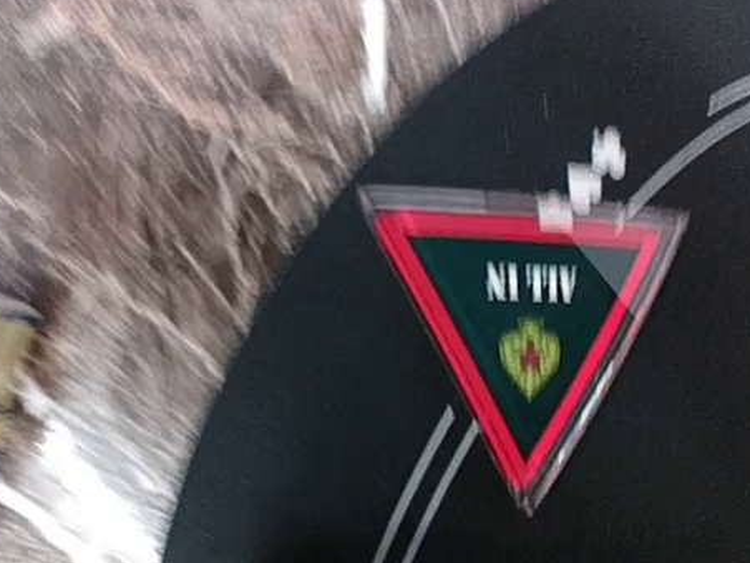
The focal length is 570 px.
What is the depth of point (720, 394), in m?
0.109
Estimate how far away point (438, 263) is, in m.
0.110
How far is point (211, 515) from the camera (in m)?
0.113
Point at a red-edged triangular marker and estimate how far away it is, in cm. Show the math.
Position in the image: (533, 311)
Edges: (495, 456), (524, 197)
Apparent size = sqrt((524 - 495)^2 + (456 - 197)^2) = 261 px
Physical size: about 5.3 cm
Depth = focal length * physical size / apparent size = 570 * 5.3 / 261 = 11.6 cm
